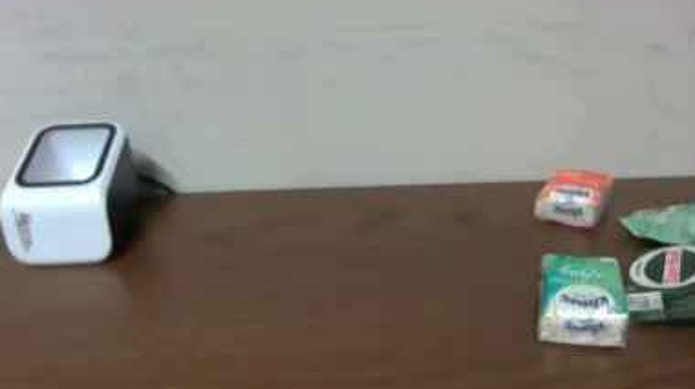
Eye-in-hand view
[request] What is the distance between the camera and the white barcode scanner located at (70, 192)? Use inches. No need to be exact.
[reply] 18 inches.
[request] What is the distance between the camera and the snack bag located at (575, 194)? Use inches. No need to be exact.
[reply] 20 inches.
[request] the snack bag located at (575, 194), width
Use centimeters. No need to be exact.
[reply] It measures about 6 centimeters.
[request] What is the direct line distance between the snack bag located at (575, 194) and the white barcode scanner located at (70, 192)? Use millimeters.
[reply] 421 millimeters
